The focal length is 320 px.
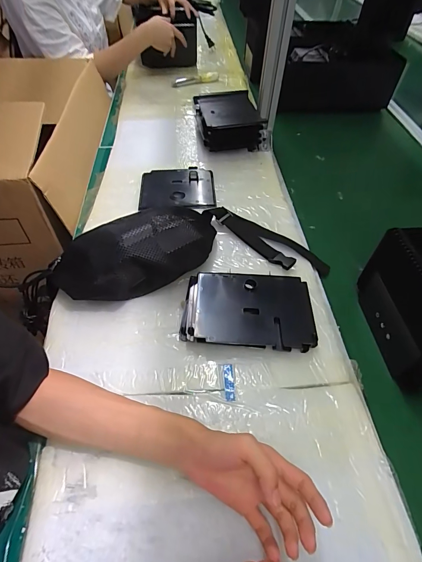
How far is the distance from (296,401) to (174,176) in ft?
1.751

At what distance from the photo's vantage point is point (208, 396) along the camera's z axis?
418 millimetres

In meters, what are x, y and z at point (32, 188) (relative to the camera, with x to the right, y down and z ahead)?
(-0.305, -0.158, 0.553)

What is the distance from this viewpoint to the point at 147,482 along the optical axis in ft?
1.179

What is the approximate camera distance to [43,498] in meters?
0.352

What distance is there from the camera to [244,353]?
45.5 cm

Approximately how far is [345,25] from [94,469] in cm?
144.7

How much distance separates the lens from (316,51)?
3.005ft

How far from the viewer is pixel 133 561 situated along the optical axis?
0.319 meters

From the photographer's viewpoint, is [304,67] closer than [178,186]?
No

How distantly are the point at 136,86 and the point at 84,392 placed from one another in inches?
41.49

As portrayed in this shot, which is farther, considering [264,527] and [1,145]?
[1,145]

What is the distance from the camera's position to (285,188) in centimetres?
71.9

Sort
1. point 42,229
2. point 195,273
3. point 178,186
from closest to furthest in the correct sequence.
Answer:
point 195,273 → point 42,229 → point 178,186

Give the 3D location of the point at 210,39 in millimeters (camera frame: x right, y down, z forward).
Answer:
(-3, -964, 1289)

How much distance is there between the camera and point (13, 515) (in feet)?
1.137

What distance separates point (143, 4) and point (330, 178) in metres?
1.039

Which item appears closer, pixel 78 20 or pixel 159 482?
pixel 159 482

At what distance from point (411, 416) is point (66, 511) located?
606mm

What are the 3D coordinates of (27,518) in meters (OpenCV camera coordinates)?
(-0.198, 0.256, 0.349)

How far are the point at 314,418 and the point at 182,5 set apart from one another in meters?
1.328

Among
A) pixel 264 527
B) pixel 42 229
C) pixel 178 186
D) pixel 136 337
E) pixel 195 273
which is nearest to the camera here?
pixel 264 527

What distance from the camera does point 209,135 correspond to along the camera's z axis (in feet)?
2.413
